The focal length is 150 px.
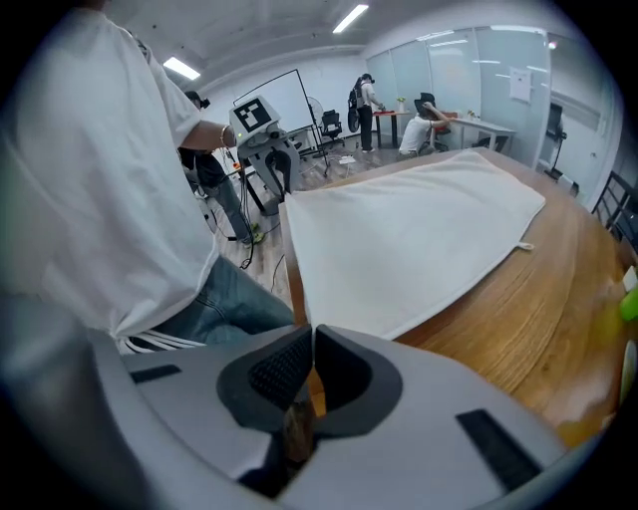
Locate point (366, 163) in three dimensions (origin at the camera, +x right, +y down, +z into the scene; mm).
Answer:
(906, -1598, 2433)

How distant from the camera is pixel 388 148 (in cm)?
274.1

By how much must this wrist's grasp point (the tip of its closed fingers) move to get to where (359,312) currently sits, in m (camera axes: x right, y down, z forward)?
(0.052, 0.011, 0.042)

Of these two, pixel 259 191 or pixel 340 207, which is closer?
pixel 340 207

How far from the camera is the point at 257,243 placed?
1.718 meters

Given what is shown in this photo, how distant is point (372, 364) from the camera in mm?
56

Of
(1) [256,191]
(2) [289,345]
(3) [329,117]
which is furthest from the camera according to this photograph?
(3) [329,117]

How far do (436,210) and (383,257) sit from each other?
0.517 feet

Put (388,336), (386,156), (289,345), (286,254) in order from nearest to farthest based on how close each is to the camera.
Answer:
(289,345)
(388,336)
(286,254)
(386,156)

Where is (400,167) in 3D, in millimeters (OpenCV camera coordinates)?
(246, -247, 375)

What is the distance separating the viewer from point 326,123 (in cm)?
353.1

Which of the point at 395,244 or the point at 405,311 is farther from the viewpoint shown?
the point at 395,244

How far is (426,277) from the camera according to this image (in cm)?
16.2

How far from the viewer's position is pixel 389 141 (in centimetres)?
297.9

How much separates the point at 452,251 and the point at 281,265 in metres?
1.337

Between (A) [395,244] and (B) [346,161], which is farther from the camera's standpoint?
(B) [346,161]

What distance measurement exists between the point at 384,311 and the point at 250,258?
1.631 meters

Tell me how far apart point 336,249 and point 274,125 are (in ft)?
0.844

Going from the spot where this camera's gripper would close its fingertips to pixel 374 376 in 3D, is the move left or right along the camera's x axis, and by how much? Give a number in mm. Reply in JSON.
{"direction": "right", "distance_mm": 30}

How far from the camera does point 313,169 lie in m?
2.876

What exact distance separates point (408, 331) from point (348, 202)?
239 mm

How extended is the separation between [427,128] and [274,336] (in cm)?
221.2

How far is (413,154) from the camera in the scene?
4.739ft

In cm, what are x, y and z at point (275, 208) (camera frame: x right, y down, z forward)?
(-59.1, -62.2, 208.9)

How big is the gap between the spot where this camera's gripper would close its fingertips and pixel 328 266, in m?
0.103

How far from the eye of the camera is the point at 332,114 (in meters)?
3.360

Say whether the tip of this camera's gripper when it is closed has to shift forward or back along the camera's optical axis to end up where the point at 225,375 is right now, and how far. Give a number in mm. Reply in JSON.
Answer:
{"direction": "back", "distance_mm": 64}
